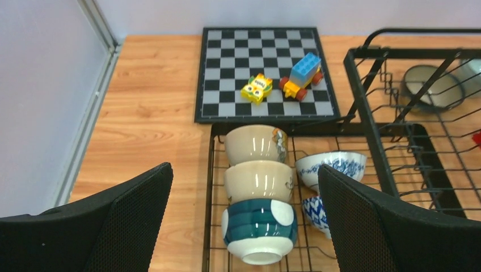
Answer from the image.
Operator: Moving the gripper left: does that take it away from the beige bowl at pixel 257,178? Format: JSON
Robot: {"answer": true}
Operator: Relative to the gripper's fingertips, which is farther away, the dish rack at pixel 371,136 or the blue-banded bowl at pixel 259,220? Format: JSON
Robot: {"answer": "blue-banded bowl"}
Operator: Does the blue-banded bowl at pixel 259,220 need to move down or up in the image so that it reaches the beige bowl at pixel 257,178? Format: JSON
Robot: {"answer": "up"}
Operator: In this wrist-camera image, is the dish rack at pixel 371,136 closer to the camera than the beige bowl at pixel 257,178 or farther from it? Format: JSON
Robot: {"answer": "closer"}
